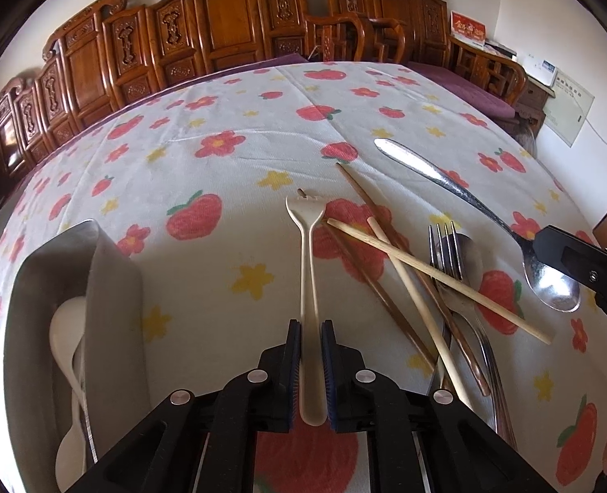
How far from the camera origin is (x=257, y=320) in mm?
137

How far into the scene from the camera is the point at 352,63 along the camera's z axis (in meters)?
0.45

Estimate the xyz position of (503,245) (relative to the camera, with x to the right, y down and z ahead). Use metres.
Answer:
(0.167, -0.005, 0.161)

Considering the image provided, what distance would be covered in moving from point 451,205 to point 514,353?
130 millimetres

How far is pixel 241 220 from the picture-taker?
0.592 feet

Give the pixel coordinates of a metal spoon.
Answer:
(471, 199)

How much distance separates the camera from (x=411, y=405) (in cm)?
6.5

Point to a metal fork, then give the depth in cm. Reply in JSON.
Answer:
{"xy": [447, 249], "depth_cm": 14.1}

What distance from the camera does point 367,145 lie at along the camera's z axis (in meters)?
0.23

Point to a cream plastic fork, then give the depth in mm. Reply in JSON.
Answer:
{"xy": [308, 249], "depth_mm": 153}

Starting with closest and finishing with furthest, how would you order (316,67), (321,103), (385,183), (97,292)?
(97,292)
(385,183)
(321,103)
(316,67)

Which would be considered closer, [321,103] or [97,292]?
[97,292]

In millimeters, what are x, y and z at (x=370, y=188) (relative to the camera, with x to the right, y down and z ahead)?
(54, -48, 196)

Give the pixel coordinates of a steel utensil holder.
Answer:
[45, 281]

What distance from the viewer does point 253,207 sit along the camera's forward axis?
0.19 meters

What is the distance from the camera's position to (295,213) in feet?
0.55

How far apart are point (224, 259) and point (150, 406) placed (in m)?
0.11

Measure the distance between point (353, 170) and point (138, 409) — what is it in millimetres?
234

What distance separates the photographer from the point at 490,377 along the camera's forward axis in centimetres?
10.4

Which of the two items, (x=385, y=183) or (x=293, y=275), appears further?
(x=385, y=183)
